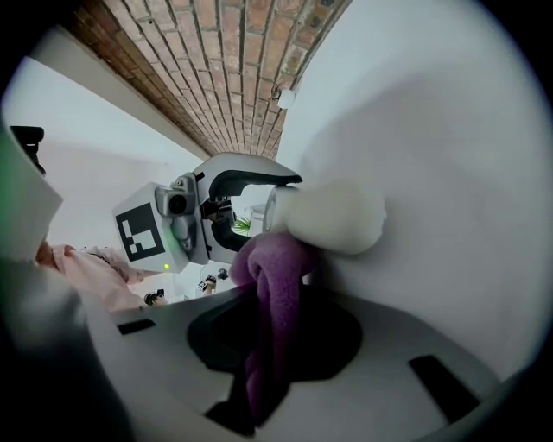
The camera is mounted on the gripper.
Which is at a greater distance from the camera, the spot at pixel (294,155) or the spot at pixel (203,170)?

The spot at pixel (294,155)

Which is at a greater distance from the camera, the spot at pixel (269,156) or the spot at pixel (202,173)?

The spot at pixel (269,156)

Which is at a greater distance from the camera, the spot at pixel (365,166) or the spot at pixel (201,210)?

The spot at pixel (201,210)

